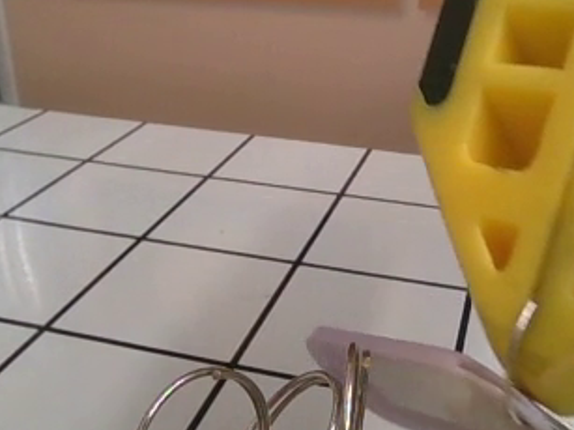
In this photo, of the point at (126, 333) and the point at (378, 25), the more distant one is the point at (378, 25).
In this photo, of the point at (573, 182) and the point at (128, 423), the more distant one is the point at (128, 423).
In this photo, of the point at (260, 120) and the point at (128, 277), the more distant one is the point at (260, 120).
Taking depth into account, the point at (128, 423) and the point at (126, 333) are 65 mm apart.
The depth of the point at (86, 118) is 662 mm.
The distance separating the point at (378, 25) and the point at (573, 182) is roughly 577 mm.
